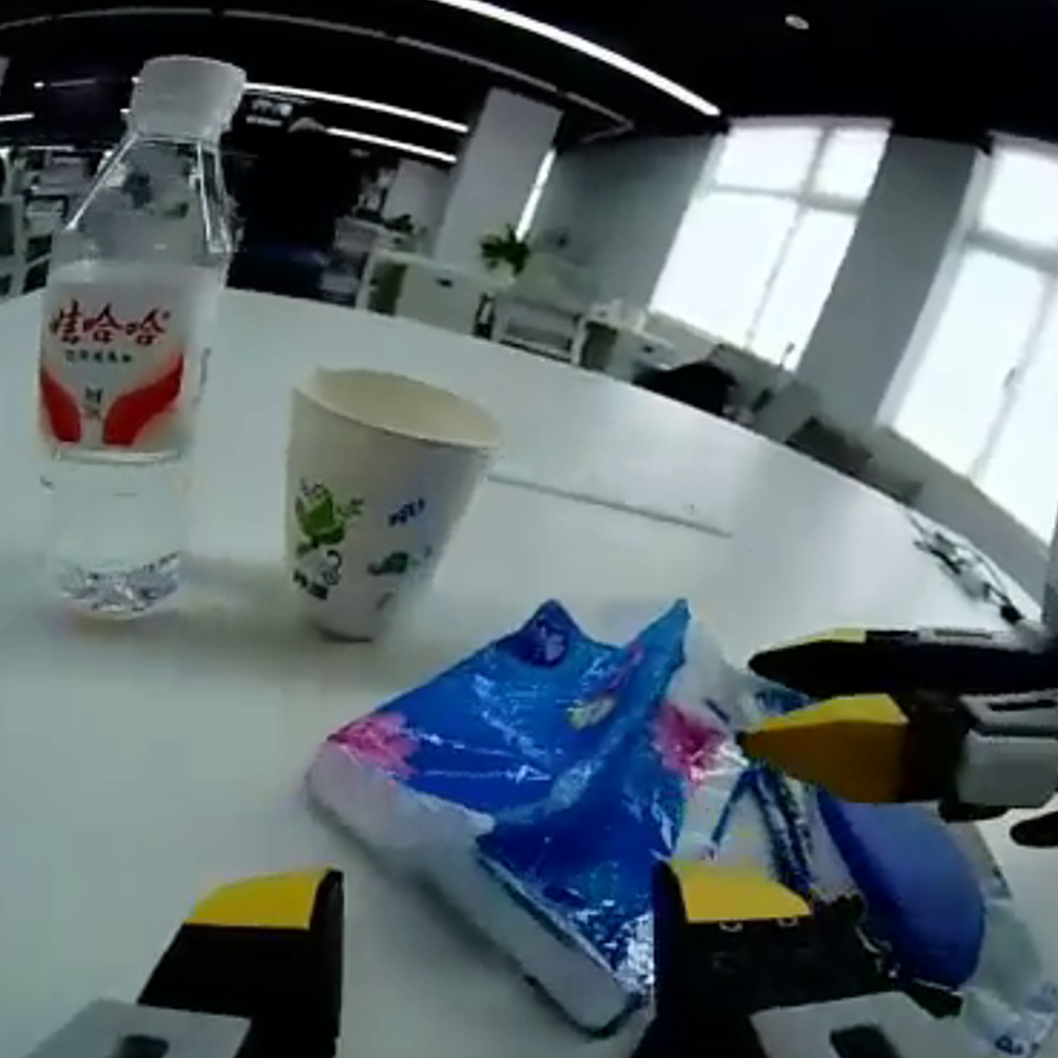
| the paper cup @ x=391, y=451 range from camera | 0.166 m |
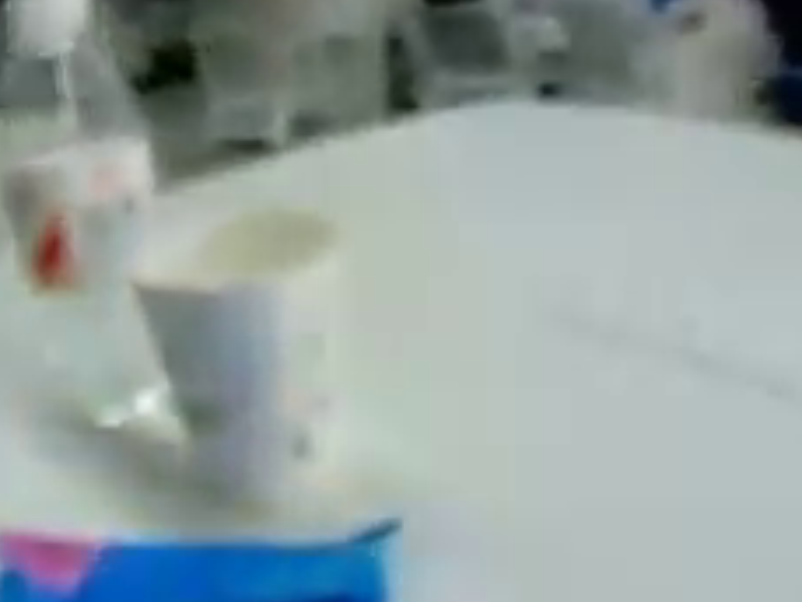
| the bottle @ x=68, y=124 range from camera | 0.240 m |
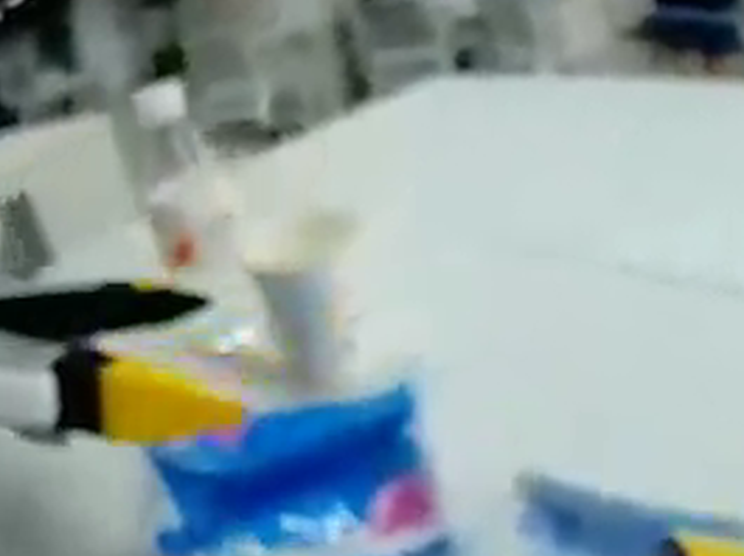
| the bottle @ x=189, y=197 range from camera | 0.352 m |
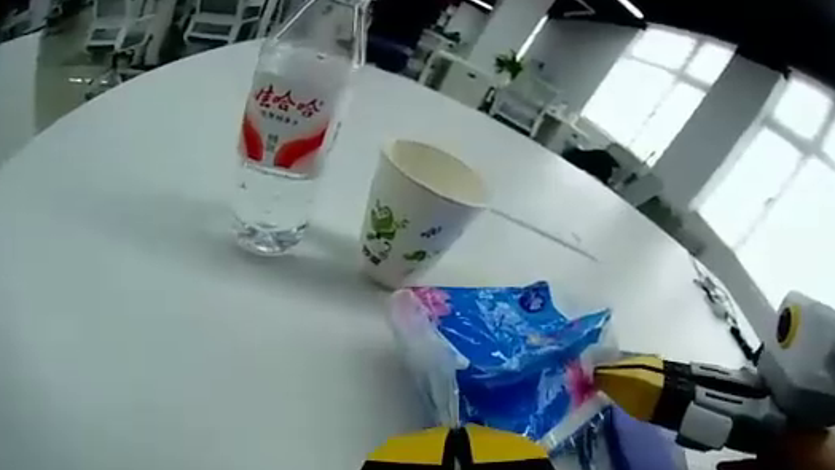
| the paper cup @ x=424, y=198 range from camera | 0.171 m |
